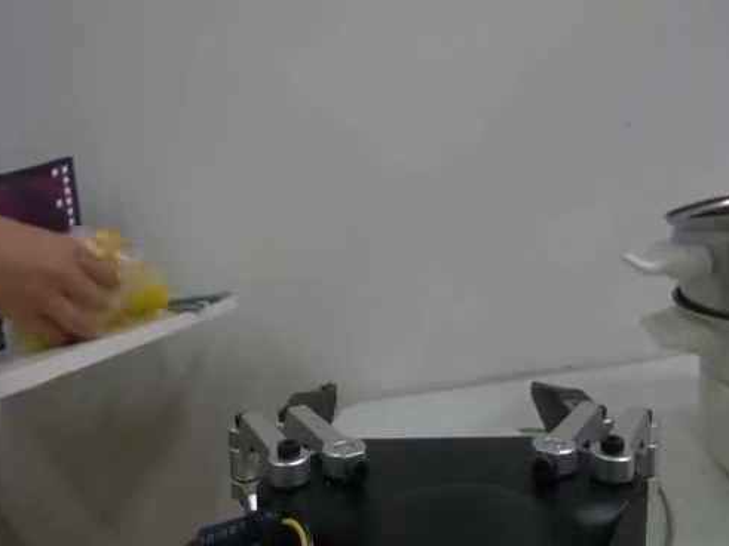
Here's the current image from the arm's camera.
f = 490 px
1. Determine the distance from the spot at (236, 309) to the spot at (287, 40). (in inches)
Around 16.4 in, point to point.
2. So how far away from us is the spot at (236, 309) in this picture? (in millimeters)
814 mm or so.
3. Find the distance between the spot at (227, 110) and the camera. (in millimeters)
770 mm or so.
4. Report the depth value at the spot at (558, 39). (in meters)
Somewhere near 0.633 m.
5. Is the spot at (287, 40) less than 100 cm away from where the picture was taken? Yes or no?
Yes
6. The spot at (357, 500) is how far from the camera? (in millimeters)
147 mm.
